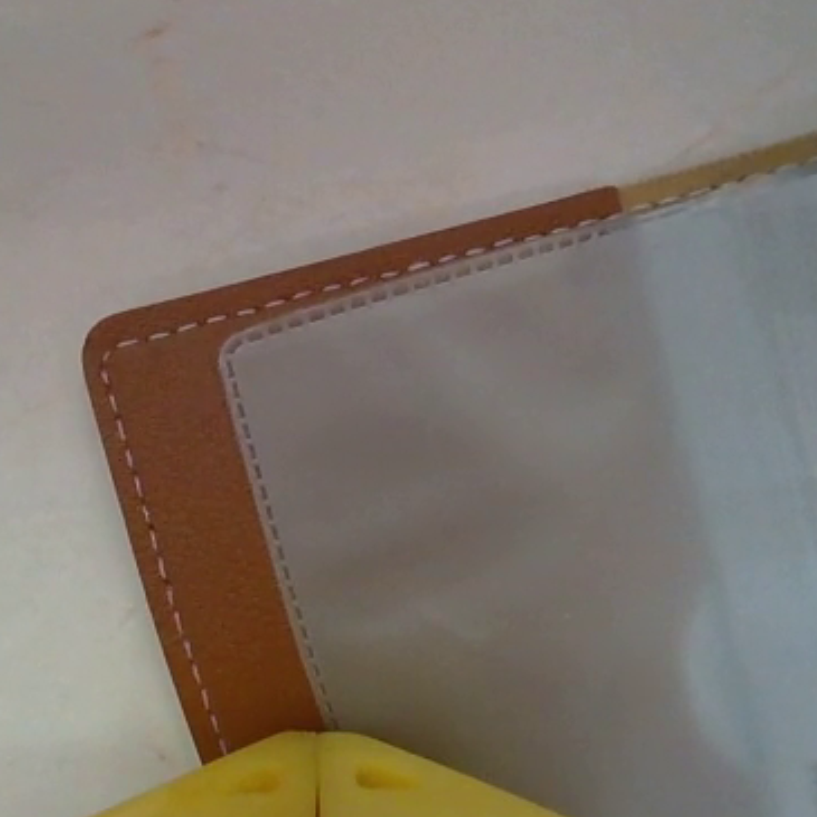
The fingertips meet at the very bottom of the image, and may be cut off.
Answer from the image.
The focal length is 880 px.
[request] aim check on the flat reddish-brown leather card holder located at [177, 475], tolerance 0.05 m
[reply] yes
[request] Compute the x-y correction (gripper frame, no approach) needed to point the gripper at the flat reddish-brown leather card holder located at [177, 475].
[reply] left 0.016 m and up 0.028 m
